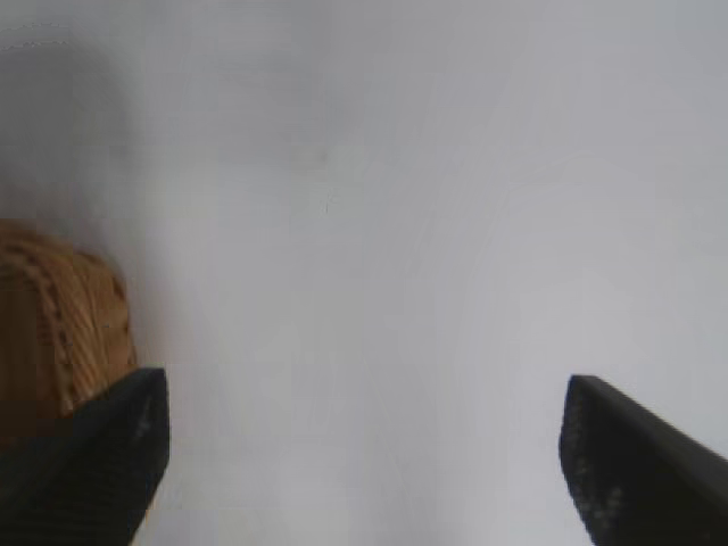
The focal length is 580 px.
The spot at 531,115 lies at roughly 12.5 inches from the camera.
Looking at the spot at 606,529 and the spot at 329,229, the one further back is the spot at 329,229.
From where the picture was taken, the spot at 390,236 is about 11.9 inches away.
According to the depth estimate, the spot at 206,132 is 11.5 inches from the camera.
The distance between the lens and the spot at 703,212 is 12.9 inches.
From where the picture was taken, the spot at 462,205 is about 12.0 inches away.
